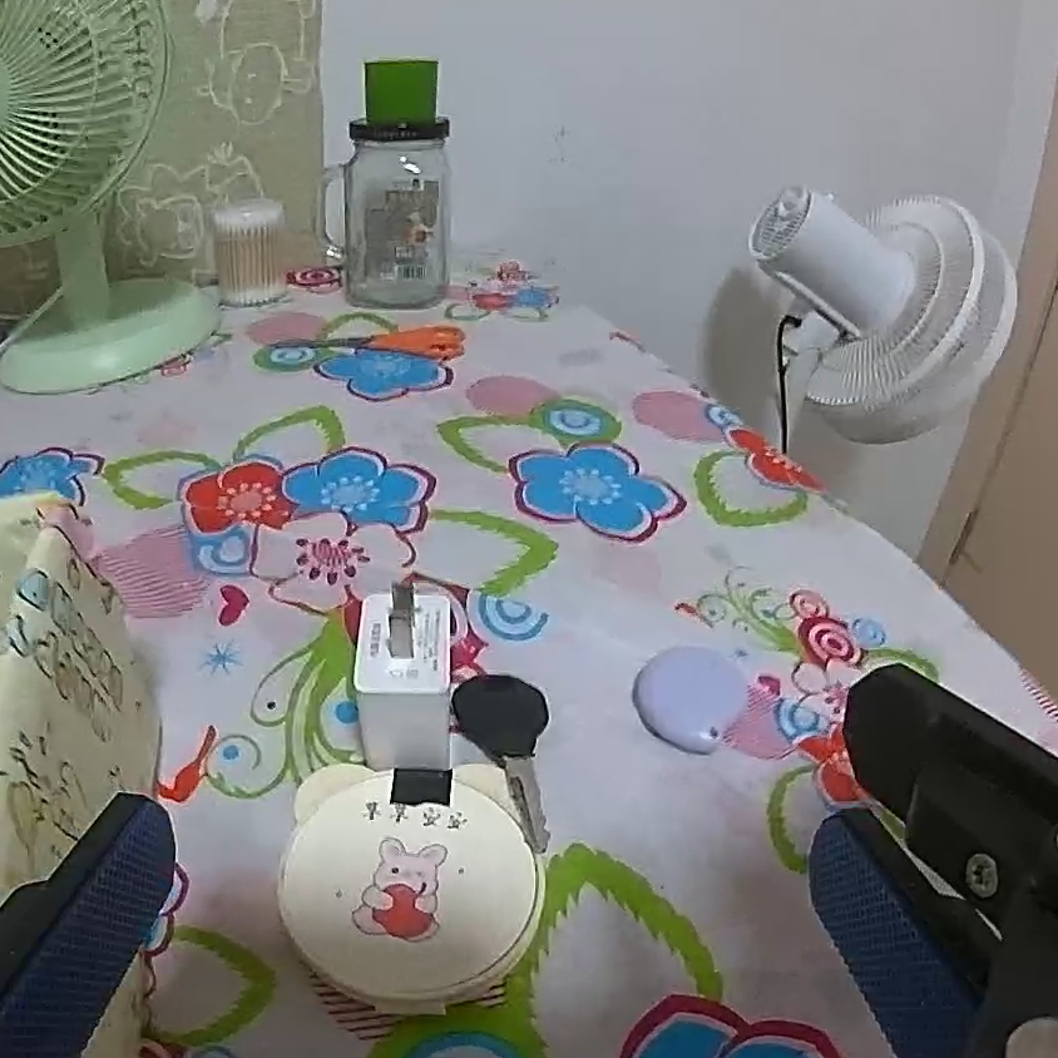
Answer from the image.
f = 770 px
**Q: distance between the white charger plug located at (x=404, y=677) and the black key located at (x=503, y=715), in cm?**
5cm

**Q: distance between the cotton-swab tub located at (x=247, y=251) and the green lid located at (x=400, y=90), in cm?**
17cm

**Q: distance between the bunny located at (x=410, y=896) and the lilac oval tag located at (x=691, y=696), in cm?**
12cm

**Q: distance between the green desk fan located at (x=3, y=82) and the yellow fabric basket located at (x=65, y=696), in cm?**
35cm

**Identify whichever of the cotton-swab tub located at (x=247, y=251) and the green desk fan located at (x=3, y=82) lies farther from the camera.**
the cotton-swab tub

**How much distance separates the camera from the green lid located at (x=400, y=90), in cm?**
45cm

